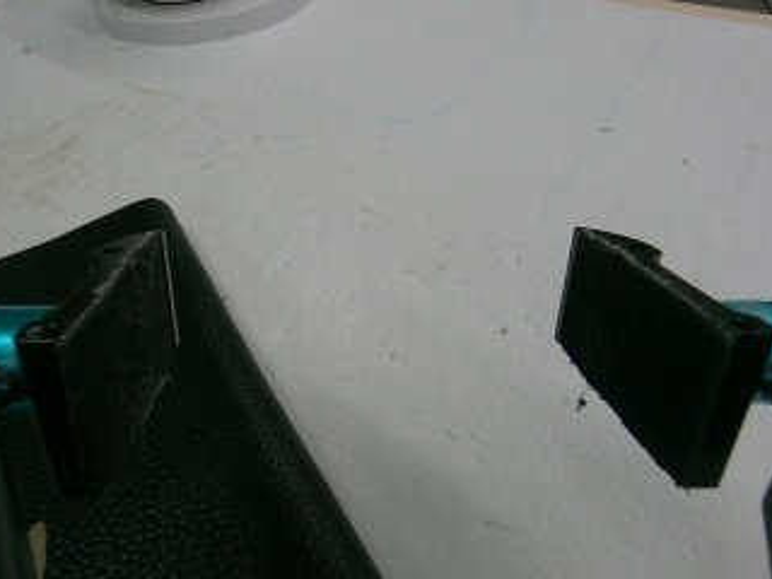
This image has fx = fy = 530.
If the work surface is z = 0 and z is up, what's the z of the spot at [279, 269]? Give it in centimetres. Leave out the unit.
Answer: 0.0
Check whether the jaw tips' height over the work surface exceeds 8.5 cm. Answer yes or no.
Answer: no
